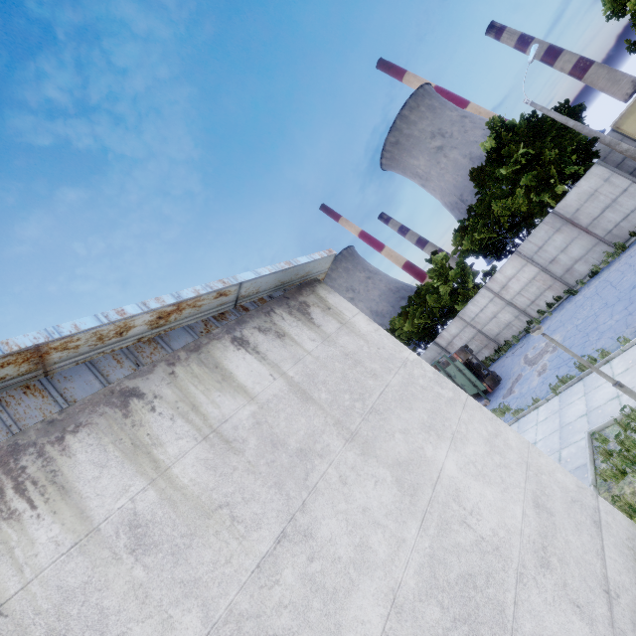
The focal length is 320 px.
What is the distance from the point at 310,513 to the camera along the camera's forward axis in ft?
12.3

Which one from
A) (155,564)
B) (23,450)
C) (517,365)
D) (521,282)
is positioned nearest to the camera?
(155,564)

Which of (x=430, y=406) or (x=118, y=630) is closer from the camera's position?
(x=118, y=630)

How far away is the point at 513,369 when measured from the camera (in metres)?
17.6

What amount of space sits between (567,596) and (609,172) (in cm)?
1943

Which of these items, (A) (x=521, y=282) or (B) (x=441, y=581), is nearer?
(B) (x=441, y=581)

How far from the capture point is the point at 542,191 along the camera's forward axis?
63.4ft

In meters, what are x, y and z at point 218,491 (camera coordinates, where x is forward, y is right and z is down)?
(3.57, -1.12, 1.95)

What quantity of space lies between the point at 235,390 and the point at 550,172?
79.4ft

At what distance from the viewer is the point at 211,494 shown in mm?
3523

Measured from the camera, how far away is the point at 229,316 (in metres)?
5.49

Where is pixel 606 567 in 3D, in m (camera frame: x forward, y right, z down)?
(4.70, 4.27, 3.70)

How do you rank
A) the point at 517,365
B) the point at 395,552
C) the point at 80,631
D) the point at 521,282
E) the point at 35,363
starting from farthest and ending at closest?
the point at 521,282 → the point at 517,365 → the point at 395,552 → the point at 35,363 → the point at 80,631

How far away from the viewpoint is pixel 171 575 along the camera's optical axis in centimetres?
295

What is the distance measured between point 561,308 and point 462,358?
19.9 feet

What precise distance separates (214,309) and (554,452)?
35.7ft

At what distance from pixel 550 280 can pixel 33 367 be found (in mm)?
23037

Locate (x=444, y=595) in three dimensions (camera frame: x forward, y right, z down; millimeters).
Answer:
(3660, 1458, 3197)

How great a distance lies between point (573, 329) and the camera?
47.8 feet

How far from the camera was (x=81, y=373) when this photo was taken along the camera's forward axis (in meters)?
3.93

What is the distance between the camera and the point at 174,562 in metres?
3.02

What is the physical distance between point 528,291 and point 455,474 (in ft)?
62.0

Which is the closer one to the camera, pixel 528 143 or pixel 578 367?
pixel 578 367
